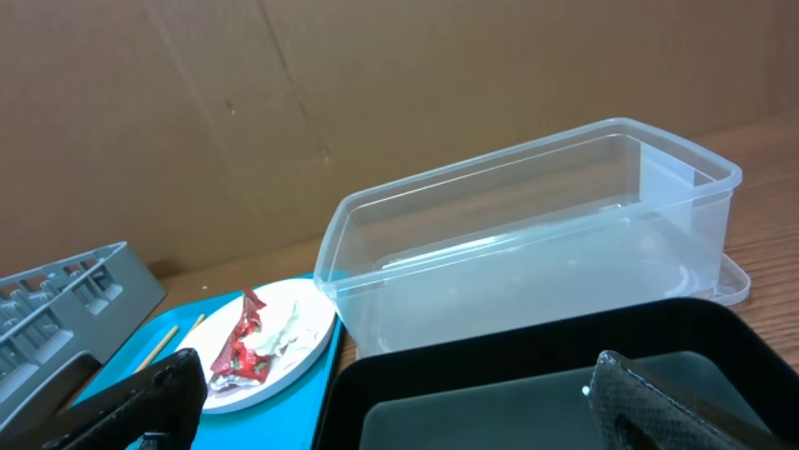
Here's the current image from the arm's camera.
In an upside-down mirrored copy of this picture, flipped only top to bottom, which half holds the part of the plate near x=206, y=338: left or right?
left

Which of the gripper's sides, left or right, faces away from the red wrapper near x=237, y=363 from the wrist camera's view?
right

